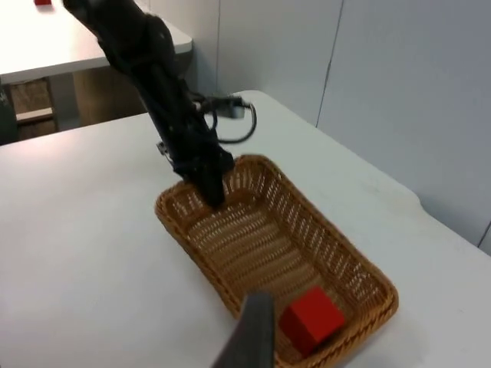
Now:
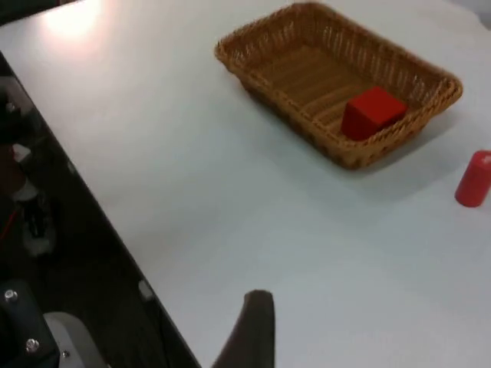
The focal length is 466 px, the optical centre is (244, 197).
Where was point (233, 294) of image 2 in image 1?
out of view
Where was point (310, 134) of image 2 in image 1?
hidden
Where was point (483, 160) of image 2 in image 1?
out of view
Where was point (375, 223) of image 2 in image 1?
out of view
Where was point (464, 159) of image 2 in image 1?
out of view
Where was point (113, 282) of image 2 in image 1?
out of view
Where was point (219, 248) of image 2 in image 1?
out of view
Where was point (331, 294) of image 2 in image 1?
out of view
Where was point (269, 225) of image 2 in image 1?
out of view
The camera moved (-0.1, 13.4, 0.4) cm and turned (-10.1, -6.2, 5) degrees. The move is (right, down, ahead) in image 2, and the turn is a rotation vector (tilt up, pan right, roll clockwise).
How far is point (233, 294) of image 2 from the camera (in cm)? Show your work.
Same point in image 1: out of view, so can't triangulate
Estimated depth ~ 44.3 cm
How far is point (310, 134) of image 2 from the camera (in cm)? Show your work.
Same point in image 1: hidden, so can't triangulate
Estimated depth ~ 55.5 cm
